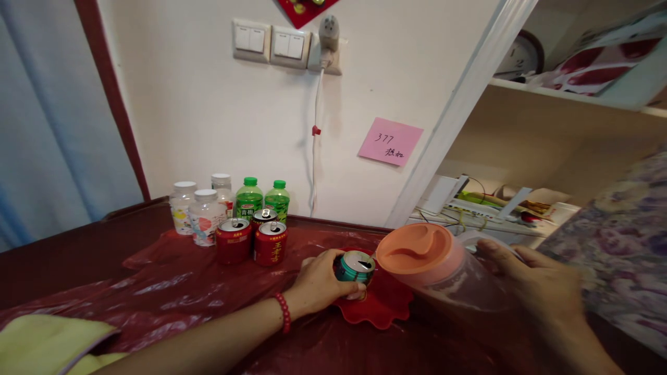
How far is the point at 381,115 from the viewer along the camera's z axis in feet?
1.424

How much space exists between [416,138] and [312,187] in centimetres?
35.5

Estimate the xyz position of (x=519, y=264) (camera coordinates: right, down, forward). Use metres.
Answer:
(0.216, 0.115, 0.186)

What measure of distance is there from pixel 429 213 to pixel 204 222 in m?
0.686

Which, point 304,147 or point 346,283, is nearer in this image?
point 346,283

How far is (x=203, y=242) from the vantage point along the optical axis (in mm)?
384

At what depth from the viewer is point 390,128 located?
0.447m

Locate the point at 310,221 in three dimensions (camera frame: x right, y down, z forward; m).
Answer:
(-0.060, 0.157, 0.564)

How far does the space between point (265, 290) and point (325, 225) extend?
0.282 m

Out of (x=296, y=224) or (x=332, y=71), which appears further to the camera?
(x=296, y=224)

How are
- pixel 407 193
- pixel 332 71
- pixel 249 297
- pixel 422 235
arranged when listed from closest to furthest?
pixel 422 235 < pixel 249 297 < pixel 332 71 < pixel 407 193

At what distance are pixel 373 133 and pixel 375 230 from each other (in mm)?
417

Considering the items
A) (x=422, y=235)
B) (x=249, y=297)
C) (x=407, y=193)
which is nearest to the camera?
(x=422, y=235)

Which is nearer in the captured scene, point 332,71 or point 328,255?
point 328,255

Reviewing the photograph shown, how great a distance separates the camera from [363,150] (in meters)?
0.474

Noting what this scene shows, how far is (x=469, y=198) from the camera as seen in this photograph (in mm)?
790

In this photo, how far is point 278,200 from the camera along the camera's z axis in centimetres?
48.1

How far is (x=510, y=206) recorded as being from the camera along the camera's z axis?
1.981 ft

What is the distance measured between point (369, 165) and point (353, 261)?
1.107ft

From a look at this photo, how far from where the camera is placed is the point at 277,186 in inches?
16.69

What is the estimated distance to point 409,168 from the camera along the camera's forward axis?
0.493 m

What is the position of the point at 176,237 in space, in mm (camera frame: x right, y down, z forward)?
(-377, 167, 410)

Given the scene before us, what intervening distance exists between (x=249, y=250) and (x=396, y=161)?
485 millimetres
